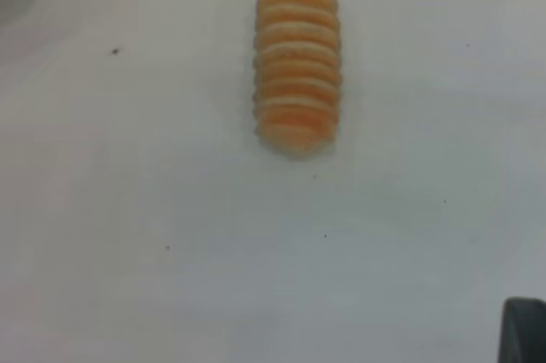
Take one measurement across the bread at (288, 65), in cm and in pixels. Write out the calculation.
True span ≈ 6.3 cm
Edge pixels: (253, 65), (341, 65)
Span in pixels = 341 − 253 = 88 px
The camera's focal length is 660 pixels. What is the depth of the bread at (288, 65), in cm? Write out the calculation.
Distance from the camera = focal length × true span ÷ span in pixels = 660 × 6.3 ÷ 88 = 47.2 cm
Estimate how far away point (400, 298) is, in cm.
42.8
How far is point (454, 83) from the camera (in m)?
0.50
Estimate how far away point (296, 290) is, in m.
0.43
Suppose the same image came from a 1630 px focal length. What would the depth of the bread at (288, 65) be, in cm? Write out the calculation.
Distance from the camera = focal length × true span ÷ span in pixels = 1630 × 6.3 ÷ 88 = 116.7 cm
